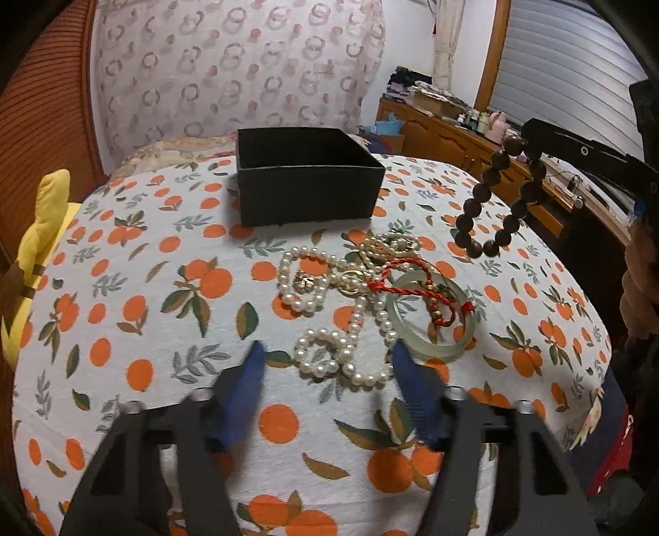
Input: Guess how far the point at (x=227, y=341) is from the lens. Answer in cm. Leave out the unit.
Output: 14.0
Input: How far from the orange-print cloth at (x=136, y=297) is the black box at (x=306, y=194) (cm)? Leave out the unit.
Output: 15.9
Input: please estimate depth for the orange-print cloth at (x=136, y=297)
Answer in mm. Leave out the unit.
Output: 145
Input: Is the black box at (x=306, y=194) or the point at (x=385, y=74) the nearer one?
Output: black box at (x=306, y=194)
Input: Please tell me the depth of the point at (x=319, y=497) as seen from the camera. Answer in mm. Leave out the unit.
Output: 89
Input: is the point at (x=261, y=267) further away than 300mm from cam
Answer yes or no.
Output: No
